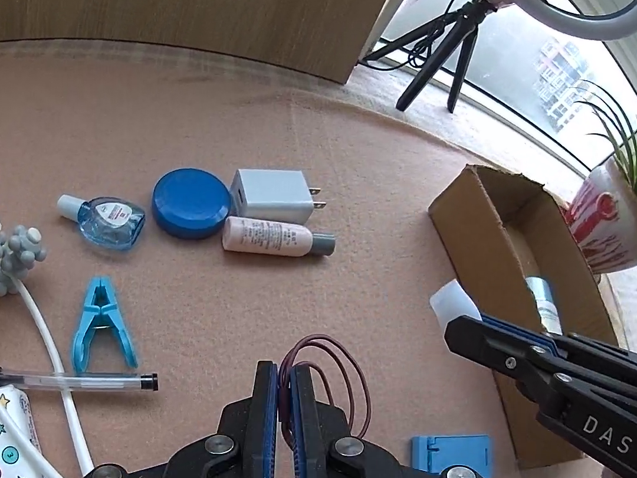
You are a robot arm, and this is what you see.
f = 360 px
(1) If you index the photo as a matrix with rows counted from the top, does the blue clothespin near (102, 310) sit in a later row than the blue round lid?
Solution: Yes
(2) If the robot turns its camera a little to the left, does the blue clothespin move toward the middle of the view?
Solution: Yes
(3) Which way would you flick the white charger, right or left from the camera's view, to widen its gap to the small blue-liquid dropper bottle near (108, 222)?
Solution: Right
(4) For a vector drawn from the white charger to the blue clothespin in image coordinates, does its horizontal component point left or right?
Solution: Left
